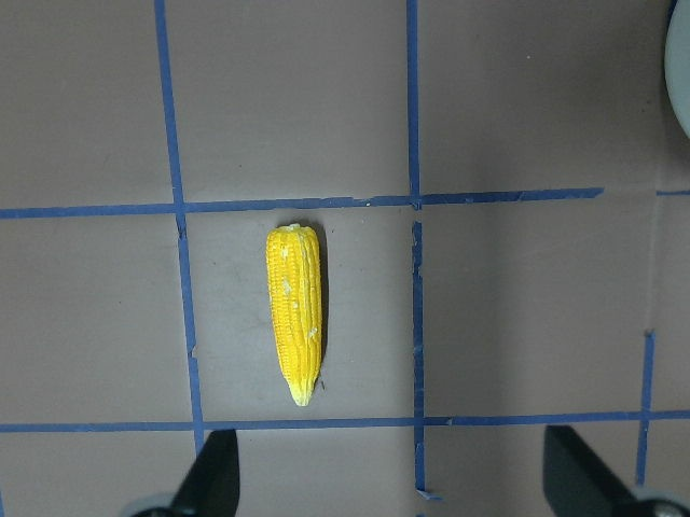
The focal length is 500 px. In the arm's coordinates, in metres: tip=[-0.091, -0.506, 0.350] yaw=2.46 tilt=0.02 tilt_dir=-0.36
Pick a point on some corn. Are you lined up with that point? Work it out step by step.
Corn: pixel (291, 245)
Spot straight below the gripper: (369, 274)
Error right in the picture ≈ -0.073 m
Error up in the picture ≈ 0.036 m
Picture right, in the arm's axes = (cos(yaw), sin(yaw)) = (cos(2.46), sin(2.46)) = (-0.777, 0.630)
Picture up, in the arm's axes = (-sin(yaw), cos(yaw)) = (-0.630, -0.777)
Move = error right * picture right + error up * picture up = -0.073 * (-0.777, 0.630) + 0.036 * (-0.630, -0.777) = (0.034, -0.074) m
Target = tip + move = (-0.091, -0.506) + (0.034, -0.074) = (-0.057, -0.580) m
Distance to move = sqrt(0.034^2 + (-0.074)^2) = 0.081 m
Lined up (within 0.02 m)? 0.081 >= 0.02, so no
